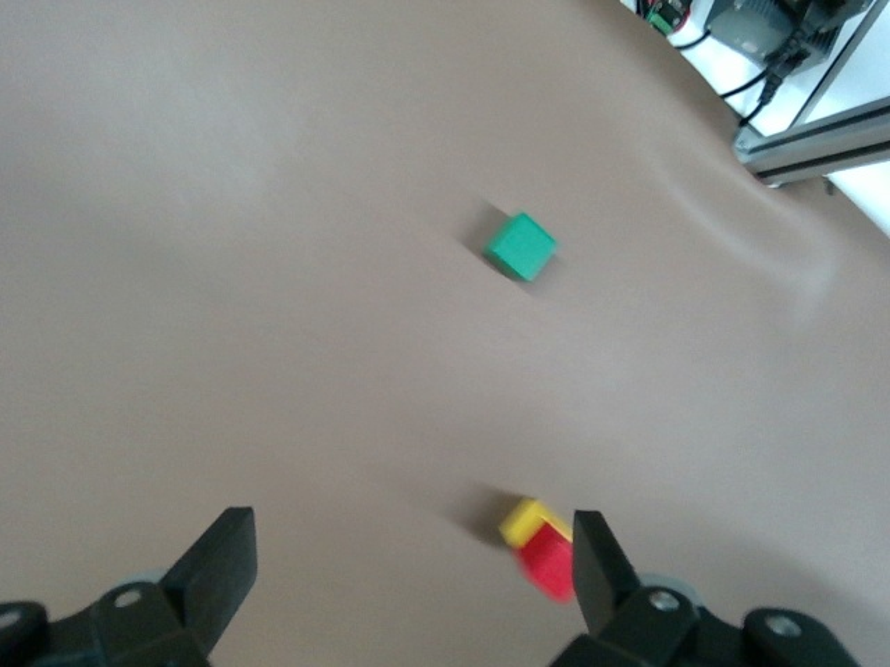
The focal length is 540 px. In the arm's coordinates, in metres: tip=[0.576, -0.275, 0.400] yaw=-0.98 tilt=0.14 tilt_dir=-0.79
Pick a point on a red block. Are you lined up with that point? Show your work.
Red block: at (545, 556)
Where the gripper would land: (385, 376)
Error right in the picture ≈ 0.151 m
Error up in the picture ≈ -0.176 m
Picture right, in the arm's axes = (cos(yaw), sin(yaw)) = (cos(-0.98), sin(-0.98)) = (0.557, -0.830)
Picture up, in the arm's axes = (-sin(yaw), cos(yaw)) = (0.830, 0.557)
Move = error right · picture right + error up · picture up = 0.151 · (0.557, -0.830) + (-0.176) · (0.830, 0.557) = (-0.062, -0.223) m
Target = tip + move = (0.576, -0.275) + (-0.062, -0.223) = (0.514, -0.498) m
Length of the move = √((-0.062)² + (-0.223)²) = 0.231 m
Lined up (within 0.02 m)? 0.231 ≥ 0.02, so no
